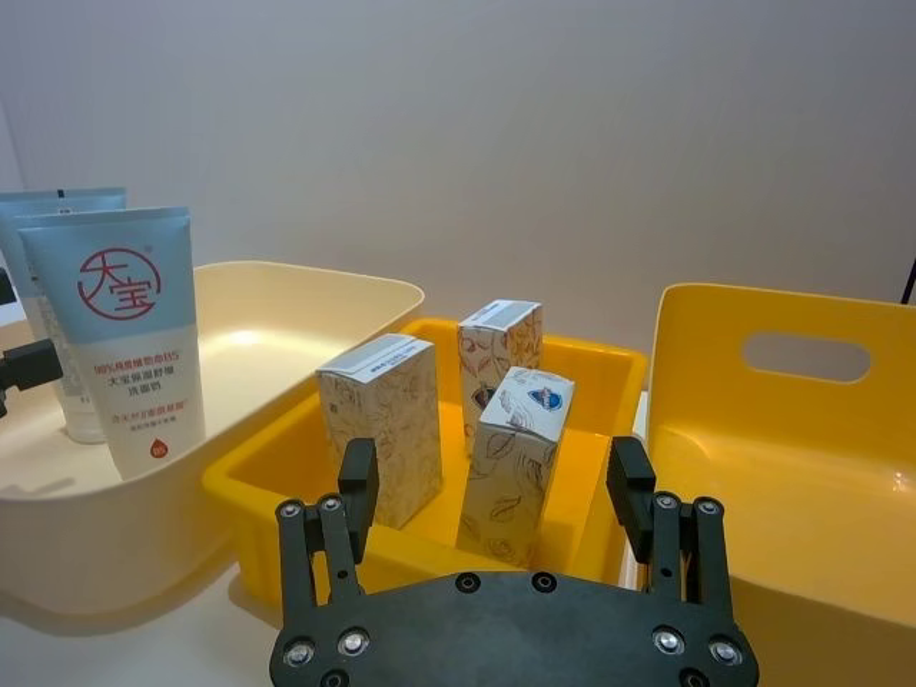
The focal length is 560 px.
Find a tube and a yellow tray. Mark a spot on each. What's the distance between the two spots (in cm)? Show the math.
Tube: pixel (116, 275), depth ≈ 29.4 cm
Yellow tray: pixel (281, 461), depth ≈ 29.5 cm
Offset in the image plane ≈ 13.1 cm
Depth offset = 29.5 - 29.4 = 0.1 cm
Total distance = √(offset in the image plane² + depth offset²) = √(13.1² + 0.1²) = 13.1 cm
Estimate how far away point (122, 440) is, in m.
0.310
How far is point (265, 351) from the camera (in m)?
0.564
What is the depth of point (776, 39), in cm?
38.2
